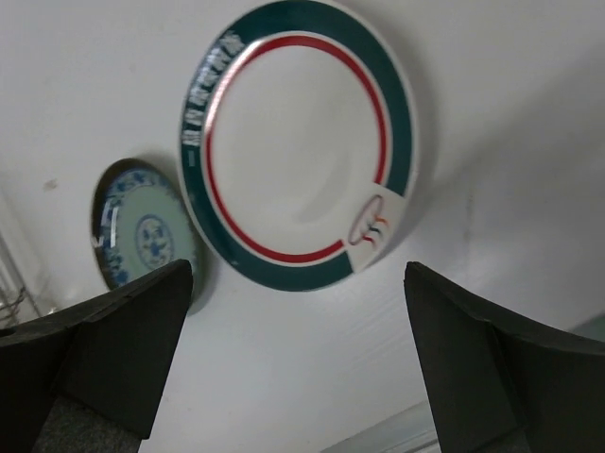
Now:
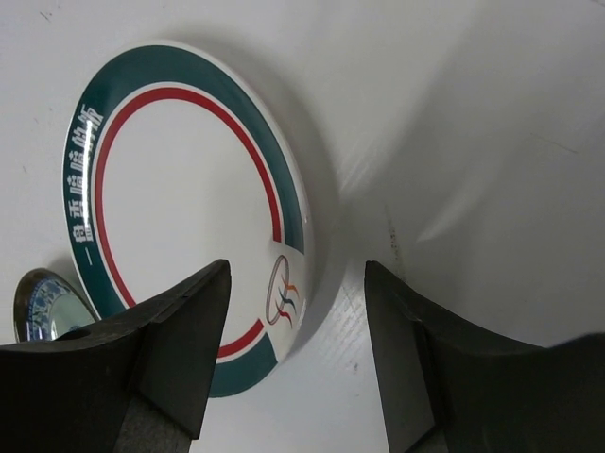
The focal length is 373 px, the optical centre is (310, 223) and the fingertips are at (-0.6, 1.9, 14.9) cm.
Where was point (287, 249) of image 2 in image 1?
[386, 192]
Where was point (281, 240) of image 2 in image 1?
[381, 183]
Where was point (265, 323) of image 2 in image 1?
[345, 243]
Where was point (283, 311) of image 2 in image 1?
[367, 237]
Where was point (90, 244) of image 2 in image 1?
[196, 149]
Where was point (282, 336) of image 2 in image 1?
[361, 255]
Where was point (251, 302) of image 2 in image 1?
[336, 225]
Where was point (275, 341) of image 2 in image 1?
[354, 258]
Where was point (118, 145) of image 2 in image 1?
[250, 72]
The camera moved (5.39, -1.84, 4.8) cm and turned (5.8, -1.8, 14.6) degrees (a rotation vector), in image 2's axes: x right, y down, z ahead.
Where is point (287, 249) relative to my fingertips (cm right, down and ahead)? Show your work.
In image 1: (386, 192)
Lens distortion: small
With the camera's turn undone = (386, 192) rotated by (-5.8, 1.8, -14.6) degrees = (392, 210)
Parallax in x = 392 − 287 = 105 px
Pixels from centre = 392 − 310 = 82 px
Depth = (focal length × move right − pixels from centre × move ahead) / parallax = (373 × 5.39 − 82 × 4.8) / 105 = (2010.47 − 393.6) / 105 = 1616.87 / 105 = 15.4 cm
Right of the camera = (x − centre x) × depth / focal length = (287 − 310) × 15.4 / 373 = -0.9 cm
Down from the camera = (y − centre y) × depth / focal length = (249 − 223) × 15.4 / 373 = 1.1 cm
From the fingertips = (right, down, depth) − fingertips = (-0.9, 1.1, 15.4) − (-0.6, 1.9, 14.9) = (-0.3, -0.8, 0.5) cm
Between the fingers? maybe
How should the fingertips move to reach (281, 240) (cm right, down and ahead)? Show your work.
In image 1: (381, 183)
Lens distortion: small
With the camera's turn undone = (381, 183) rotated by (-5.8, 1.8, -14.6) degrees = (385, 202)
Parallax in x = 385 − 281 = 104 px
Pixels from centre = 385 − 310 = 75 px
Depth = (focal length × move right − pixels from centre × move ahead) / parallax = (373 × 5.39 − 75 × 4.8) / 104 = (2010.47 − 360) / 104 = 1650.47 / 104 = 15.9 cm
Right of the camera = (x − centre x) × depth / focal length = (281 − 310) × 15.9 / 373 = -1.2 cm
Down from the camera = (y − centre y) × depth / focal length = (240 − 223) × 15.9 / 373 = 0.7 cm
From the fingertips = (right, down, depth) − fingertips = (-1.2, 0.7, 15.9) − (-0.6, 1.9, 14.9) = (-0.6, -1.2, 1.0) cm
Between the fingers? no
